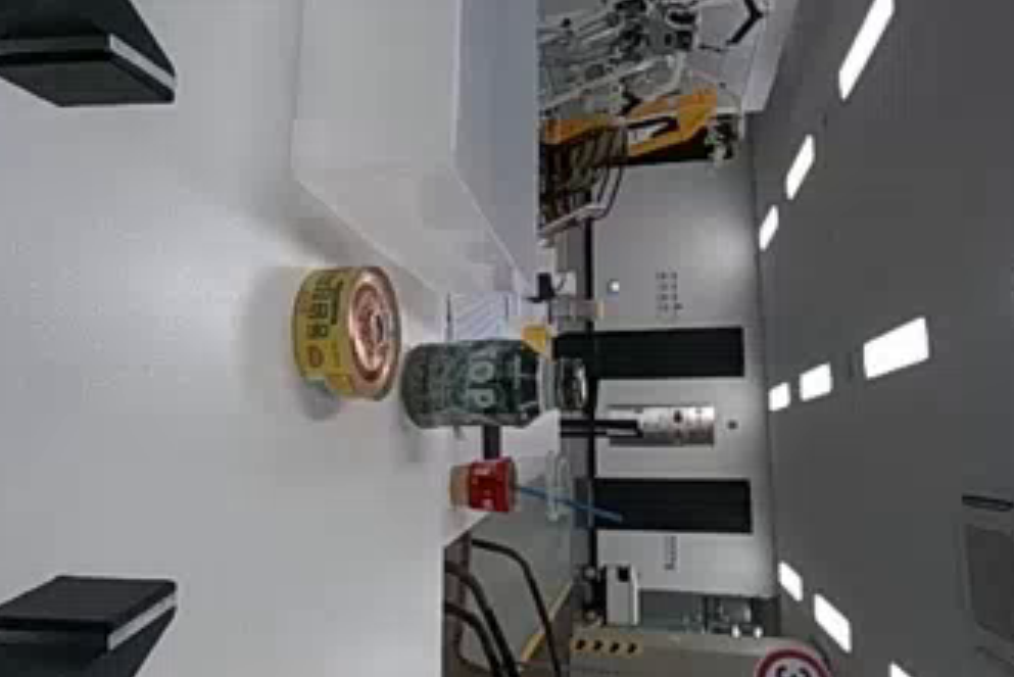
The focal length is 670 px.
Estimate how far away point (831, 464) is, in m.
6.238
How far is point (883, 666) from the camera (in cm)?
496.8
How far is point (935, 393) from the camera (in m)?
4.148
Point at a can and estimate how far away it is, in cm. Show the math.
Pixel: (347, 301)
Endpoints: (347, 268), (347, 396)
Apparent size = 396 - 268 = 128 px
Real size ≈ 6.8 cm
Distance from the camera = focal length * real size / apparent size = 670 * 6.8 / 128 = 35.6 cm
